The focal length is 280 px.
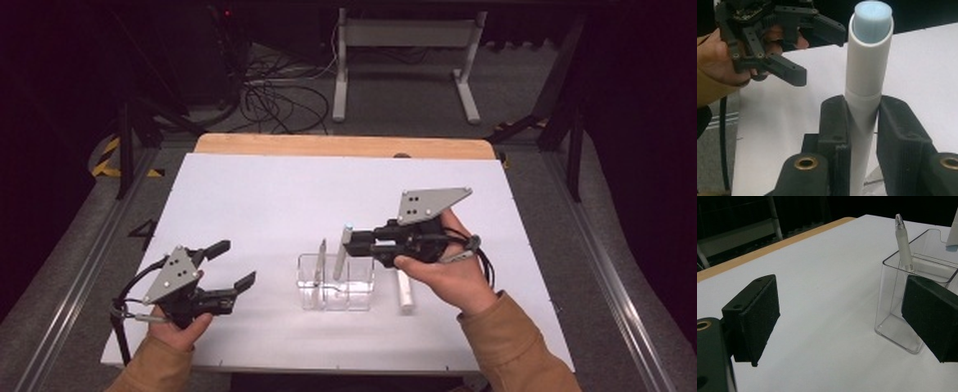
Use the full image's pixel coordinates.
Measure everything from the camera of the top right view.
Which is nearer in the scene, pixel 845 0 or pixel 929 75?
pixel 929 75

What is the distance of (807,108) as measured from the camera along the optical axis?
0.421 meters

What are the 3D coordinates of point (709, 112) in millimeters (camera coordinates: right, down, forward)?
(-189, 23, 444)

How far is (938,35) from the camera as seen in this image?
56.1cm

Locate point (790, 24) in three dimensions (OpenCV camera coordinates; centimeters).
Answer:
(-4.3, -8.5, 32.5)

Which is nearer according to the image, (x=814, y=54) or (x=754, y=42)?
(x=754, y=42)

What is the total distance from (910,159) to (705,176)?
1.182 meters

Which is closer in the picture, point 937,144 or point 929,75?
point 937,144

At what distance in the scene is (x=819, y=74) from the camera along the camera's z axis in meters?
0.485

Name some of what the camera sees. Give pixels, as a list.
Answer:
- white marker [866,76]

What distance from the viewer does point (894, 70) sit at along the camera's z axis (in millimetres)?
477

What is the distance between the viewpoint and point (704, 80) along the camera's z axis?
0.348 meters

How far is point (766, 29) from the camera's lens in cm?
32.6

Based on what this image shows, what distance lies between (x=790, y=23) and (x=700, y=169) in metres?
1.007

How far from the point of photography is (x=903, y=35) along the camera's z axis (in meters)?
0.568

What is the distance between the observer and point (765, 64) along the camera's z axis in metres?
0.269

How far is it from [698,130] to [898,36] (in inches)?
16.17

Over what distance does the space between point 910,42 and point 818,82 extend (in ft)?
0.686
